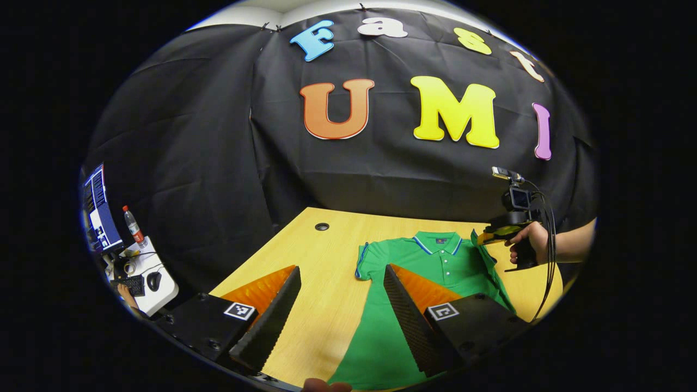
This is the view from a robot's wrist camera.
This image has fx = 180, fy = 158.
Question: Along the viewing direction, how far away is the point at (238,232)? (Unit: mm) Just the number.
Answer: 650

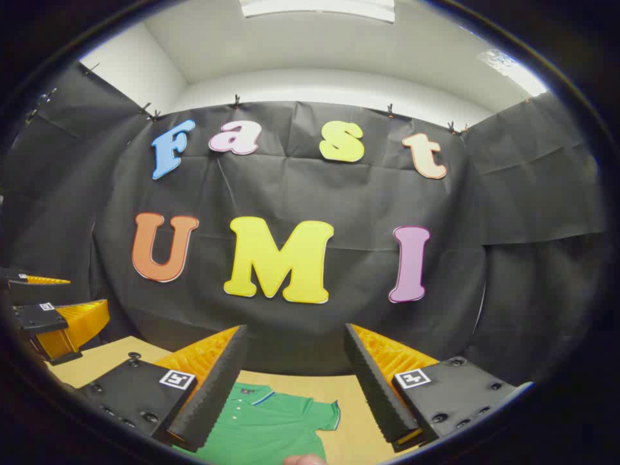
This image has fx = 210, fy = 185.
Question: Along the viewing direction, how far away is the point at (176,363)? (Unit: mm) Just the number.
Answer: 69

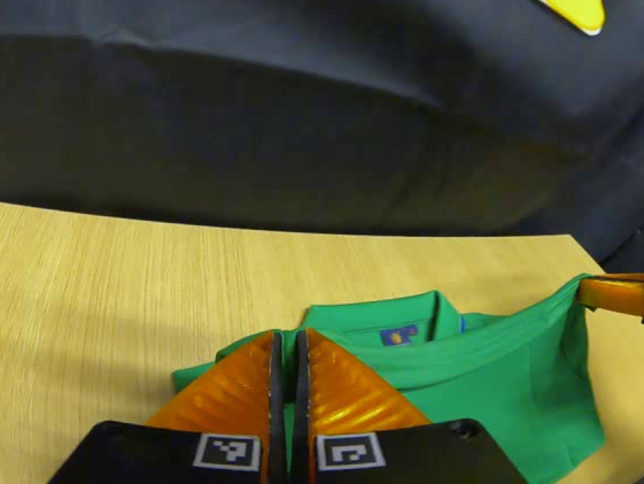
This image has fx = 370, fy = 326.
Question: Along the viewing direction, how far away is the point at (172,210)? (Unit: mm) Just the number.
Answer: 312

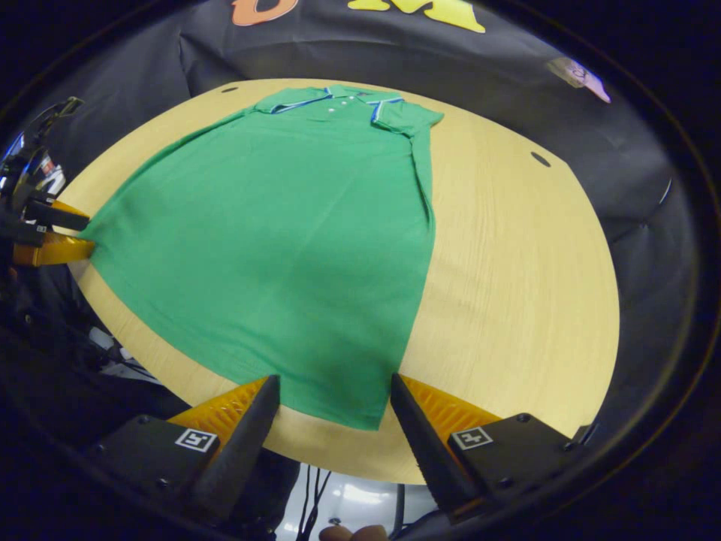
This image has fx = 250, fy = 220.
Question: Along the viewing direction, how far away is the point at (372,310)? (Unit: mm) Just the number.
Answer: 158

